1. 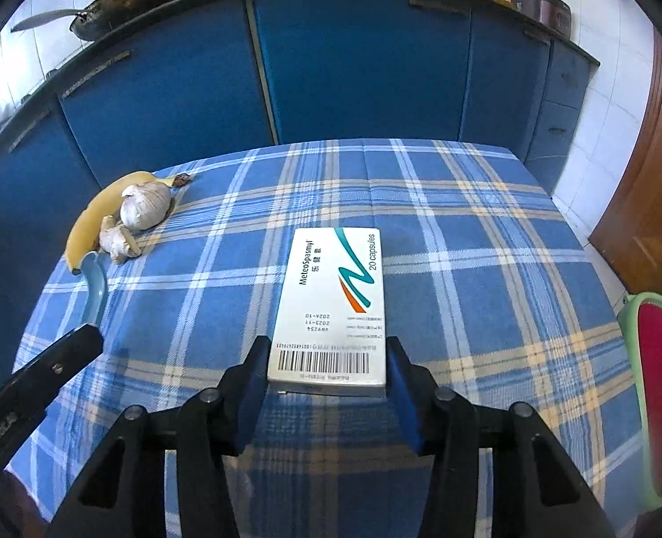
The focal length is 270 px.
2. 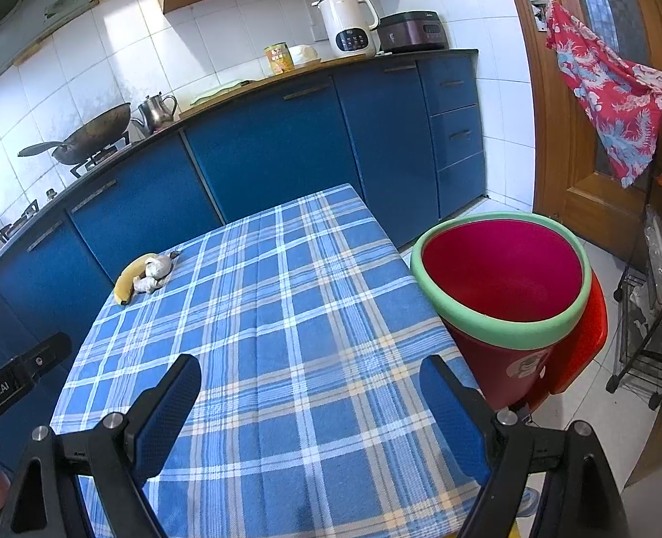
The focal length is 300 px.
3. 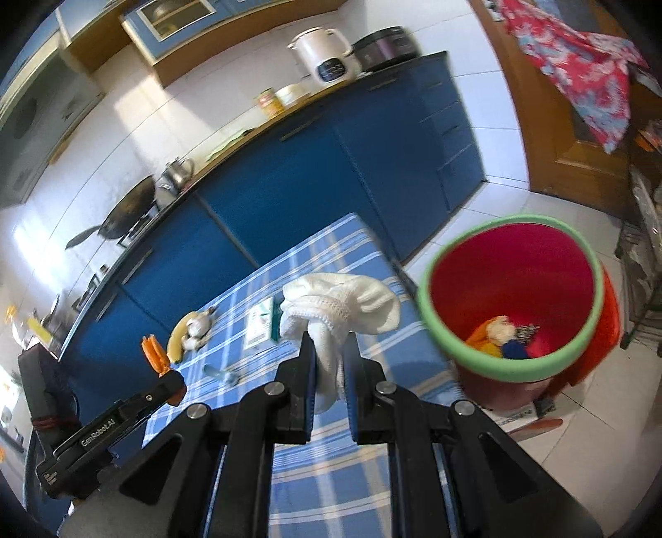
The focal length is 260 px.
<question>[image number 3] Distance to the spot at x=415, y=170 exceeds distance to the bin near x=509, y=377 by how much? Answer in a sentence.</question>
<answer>The difference in camera distance, the spot at x=415, y=170 minus the bin near x=509, y=377, is 30.4 in.</answer>
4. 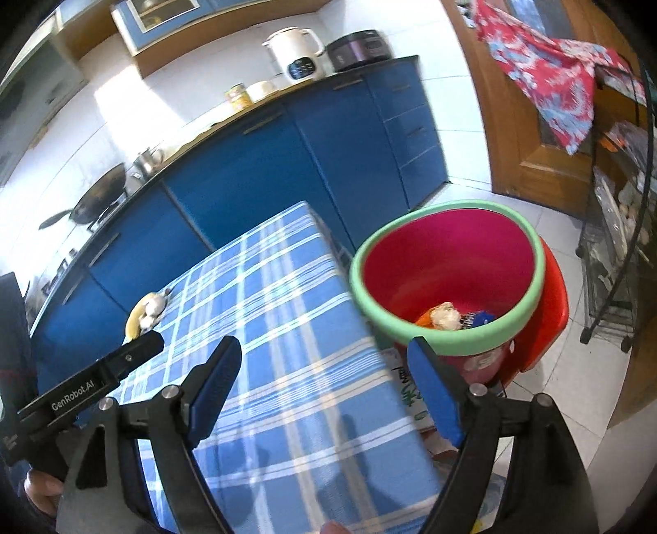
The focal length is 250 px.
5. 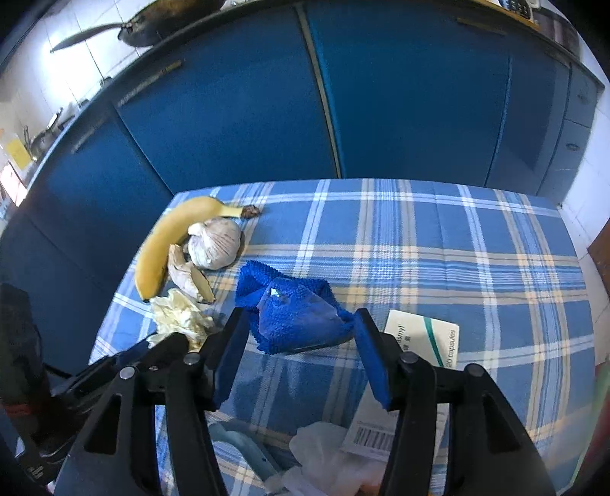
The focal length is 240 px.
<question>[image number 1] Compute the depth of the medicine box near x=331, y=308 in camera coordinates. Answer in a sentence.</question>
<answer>In camera coordinates, the medicine box near x=331, y=308 has a depth of 4.8 in.</answer>
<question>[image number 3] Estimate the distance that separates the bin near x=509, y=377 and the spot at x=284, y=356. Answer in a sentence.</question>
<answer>Going straight from the bin near x=509, y=377 to the spot at x=284, y=356 covers 10.7 in.</answer>
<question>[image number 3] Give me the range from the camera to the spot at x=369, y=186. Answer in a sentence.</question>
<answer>The distance from the camera to the spot at x=369, y=186 is 34.7 in.</answer>
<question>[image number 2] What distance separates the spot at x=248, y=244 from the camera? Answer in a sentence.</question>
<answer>Along the camera's viewing axis, the spot at x=248, y=244 is 18.8 in out.</answer>
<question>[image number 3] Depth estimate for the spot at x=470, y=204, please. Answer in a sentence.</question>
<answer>The camera sees the spot at x=470, y=204 at a depth of 45.9 in.</answer>
